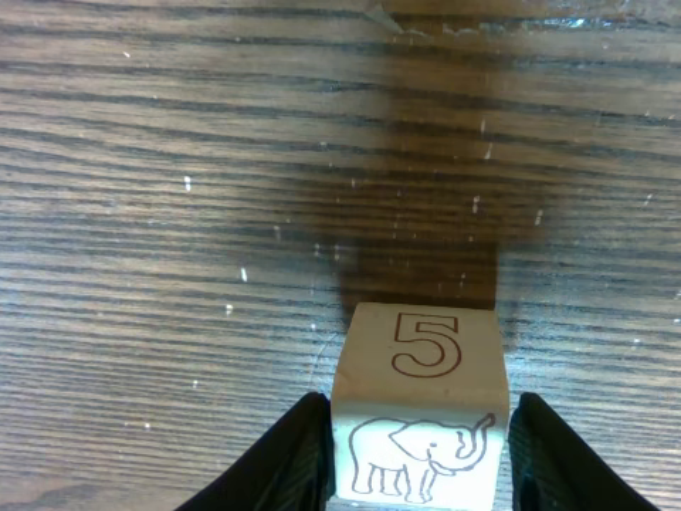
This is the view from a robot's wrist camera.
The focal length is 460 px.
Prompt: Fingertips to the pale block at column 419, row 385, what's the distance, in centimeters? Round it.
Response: 2

